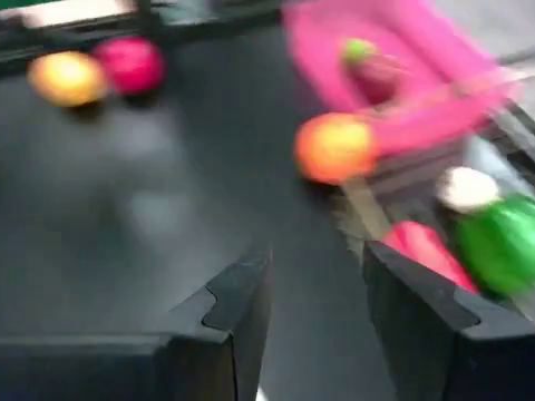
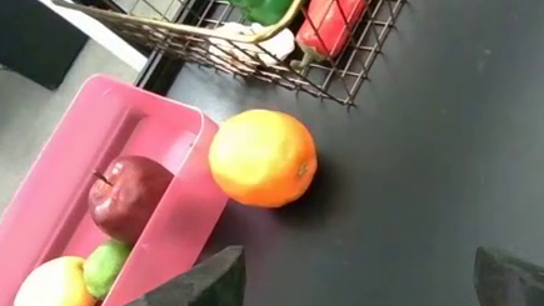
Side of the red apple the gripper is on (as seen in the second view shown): right
